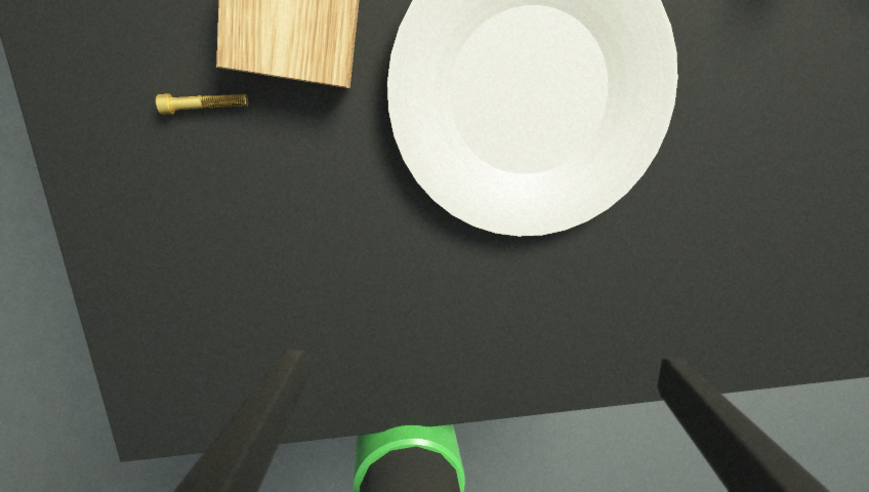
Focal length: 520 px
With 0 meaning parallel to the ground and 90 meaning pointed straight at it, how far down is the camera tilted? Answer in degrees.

72

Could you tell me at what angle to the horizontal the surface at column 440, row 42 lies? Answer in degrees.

21

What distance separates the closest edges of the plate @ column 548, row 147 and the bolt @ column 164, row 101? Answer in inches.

3.5

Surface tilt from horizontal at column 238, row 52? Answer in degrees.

0

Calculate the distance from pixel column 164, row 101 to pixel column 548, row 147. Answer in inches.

9.9

